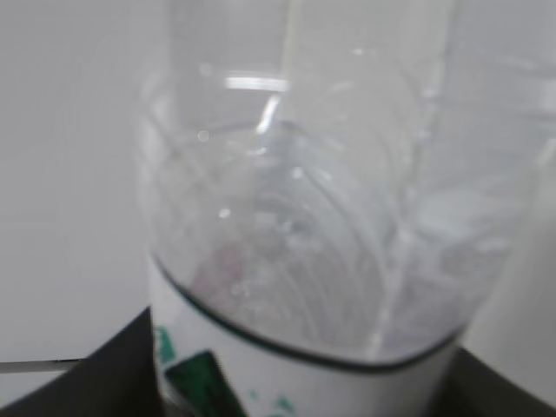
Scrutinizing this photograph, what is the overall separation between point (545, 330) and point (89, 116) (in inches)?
10.75

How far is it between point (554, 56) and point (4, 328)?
384mm

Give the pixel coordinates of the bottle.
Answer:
(303, 251)

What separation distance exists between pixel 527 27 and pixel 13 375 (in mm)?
397

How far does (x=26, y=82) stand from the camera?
0.25m

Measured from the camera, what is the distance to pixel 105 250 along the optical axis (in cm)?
29.4

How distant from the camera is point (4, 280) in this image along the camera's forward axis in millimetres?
296

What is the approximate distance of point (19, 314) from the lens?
0.31 meters

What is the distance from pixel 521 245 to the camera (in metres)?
0.23

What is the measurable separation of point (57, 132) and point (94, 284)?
0.361 ft

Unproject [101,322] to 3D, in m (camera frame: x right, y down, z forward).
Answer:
(-0.131, 0.095, 0.318)

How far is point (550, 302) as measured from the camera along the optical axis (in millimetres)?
207

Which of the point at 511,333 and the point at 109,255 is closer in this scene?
the point at 511,333

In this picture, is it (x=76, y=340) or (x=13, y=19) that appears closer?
(x=13, y=19)

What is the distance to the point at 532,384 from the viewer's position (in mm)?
217

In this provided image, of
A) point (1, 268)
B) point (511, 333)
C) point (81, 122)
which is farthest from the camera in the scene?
point (1, 268)

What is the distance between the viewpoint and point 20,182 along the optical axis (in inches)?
10.73

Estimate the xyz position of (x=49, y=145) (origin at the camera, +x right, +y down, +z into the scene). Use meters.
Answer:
(-0.141, -0.030, 0.265)
